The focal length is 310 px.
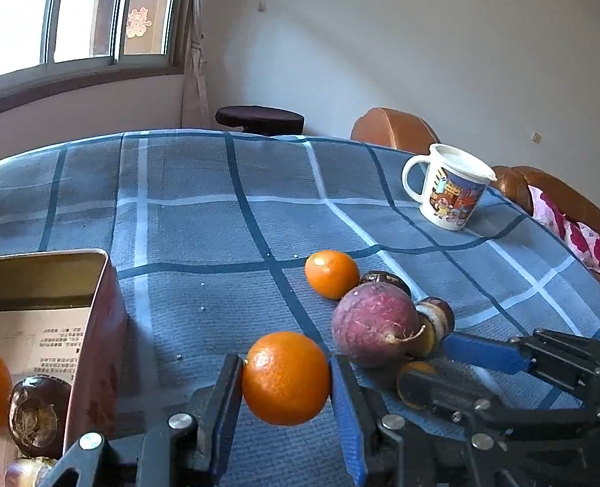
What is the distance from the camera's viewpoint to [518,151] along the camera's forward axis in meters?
2.150

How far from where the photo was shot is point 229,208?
300 millimetres

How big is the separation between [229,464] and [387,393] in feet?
0.321

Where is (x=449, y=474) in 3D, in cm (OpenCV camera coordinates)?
(4.1, 5.8, 5.6)

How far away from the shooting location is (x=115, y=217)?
0.253m

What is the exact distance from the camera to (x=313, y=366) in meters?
0.106

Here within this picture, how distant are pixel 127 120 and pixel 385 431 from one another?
193.6 cm

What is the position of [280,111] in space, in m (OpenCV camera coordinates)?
(-0.132, -1.012, 2.175)

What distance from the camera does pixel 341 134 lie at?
241.1 cm

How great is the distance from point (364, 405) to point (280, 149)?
0.342 m

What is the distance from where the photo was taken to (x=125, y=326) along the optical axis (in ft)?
0.524

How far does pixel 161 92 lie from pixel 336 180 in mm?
1971

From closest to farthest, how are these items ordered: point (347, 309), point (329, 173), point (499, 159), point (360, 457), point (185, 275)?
point (360, 457), point (347, 309), point (185, 275), point (329, 173), point (499, 159)

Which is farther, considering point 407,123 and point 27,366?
point 407,123

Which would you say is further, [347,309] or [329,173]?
[329,173]

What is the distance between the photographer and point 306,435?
12.8 centimetres

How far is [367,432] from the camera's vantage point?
0.070 meters

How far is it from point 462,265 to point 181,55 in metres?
2.370

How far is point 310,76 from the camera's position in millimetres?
2191

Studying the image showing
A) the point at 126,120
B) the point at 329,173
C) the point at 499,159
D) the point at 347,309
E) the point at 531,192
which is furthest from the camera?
the point at 499,159

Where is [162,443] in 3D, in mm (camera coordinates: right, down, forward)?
(-35, 50, 59)

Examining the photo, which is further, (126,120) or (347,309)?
(126,120)

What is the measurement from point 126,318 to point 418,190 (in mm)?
410
